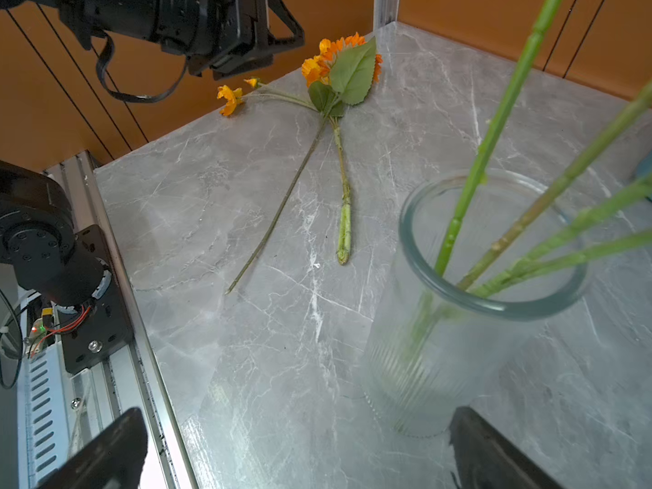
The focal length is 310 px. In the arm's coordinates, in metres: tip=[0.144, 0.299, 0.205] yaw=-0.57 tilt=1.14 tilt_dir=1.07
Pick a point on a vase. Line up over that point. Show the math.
Vase: at (465, 338)
Going straight down, the gripper lands at: (332, 471)
Gap right in the picture ≈ 0.064 m
Gap up in the picture ≈ 0.029 m
Picture right, in the arm's axes = (cos(yaw), sin(yaw)) = (cos(-0.57), sin(-0.57)) = (0.842, -0.540)
Picture up, in the arm's axes = (-sin(yaw), cos(yaw)) = (0.540, 0.842)
Move = gap right · picture right + gap up · picture up = 0.064 · (0.842, -0.540) + 0.029 · (0.540, 0.842) = (0.070, -0.010) m
New position = tip + move = (0.144, 0.299) + (0.070, -0.010) = (0.214, 0.289) m
Distance to move = √(0.070² + (-0.010)²) = 0.071 m
Already lined up (within 0.02 m)? 0.071 ≥ 0.02, so no
